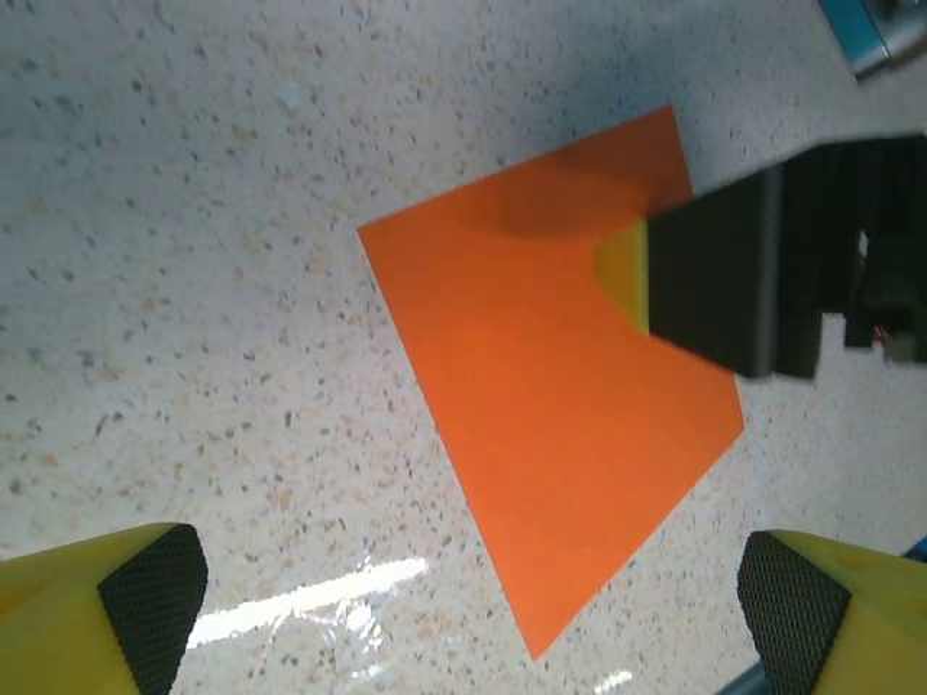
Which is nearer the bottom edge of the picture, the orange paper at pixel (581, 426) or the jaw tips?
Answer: The jaw tips are closer to the bottom edge than the orange paper at pixel (581, 426).
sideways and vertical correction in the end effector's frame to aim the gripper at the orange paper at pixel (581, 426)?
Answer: To line the gripper up with the orange paper at pixel (581, 426) in its own frame, it should move 0.048 m right and 0.070 m down.
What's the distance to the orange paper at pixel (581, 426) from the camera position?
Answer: By my estimate, the orange paper is 0.246 m from the camera.
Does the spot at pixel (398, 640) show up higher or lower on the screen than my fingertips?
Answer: The spot at pixel (398, 640) is lower in the picture.
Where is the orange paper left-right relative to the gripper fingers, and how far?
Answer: The horizontal offset in the image from the tool tip to the orange paper is 0.048 m right.
